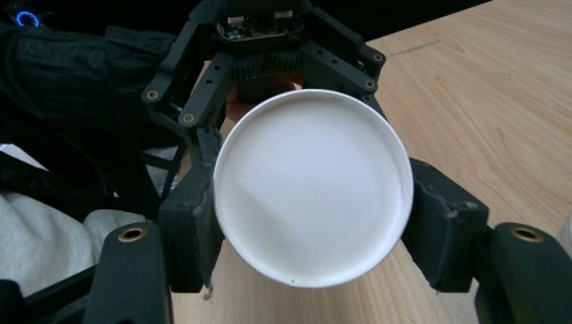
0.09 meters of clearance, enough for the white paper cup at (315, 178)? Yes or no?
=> Yes.
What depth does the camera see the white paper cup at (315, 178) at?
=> I'd estimate 0.083 meters.
